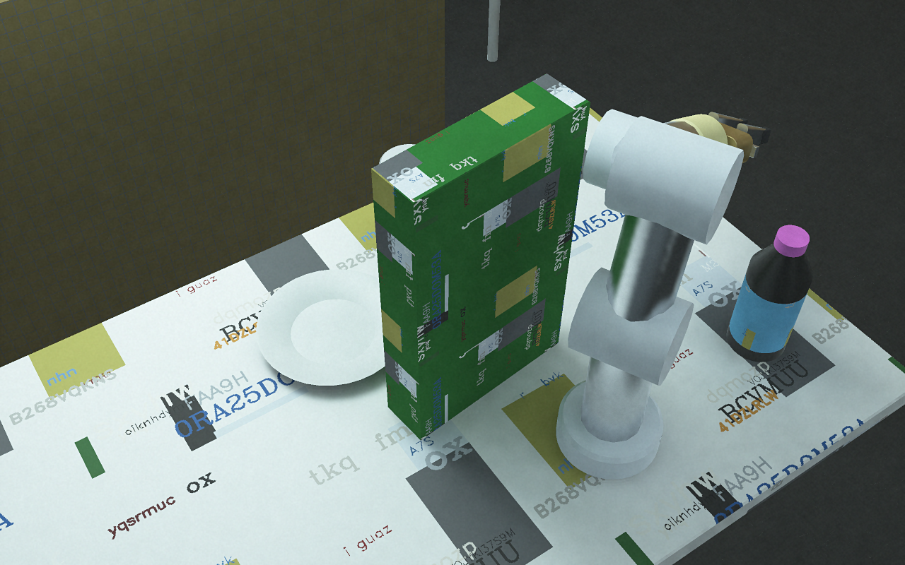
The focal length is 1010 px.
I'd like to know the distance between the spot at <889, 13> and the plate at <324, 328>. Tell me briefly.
Straight line: 2.44 meters.
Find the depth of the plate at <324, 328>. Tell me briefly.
1.07 meters.
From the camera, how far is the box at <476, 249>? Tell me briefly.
0.84 meters.
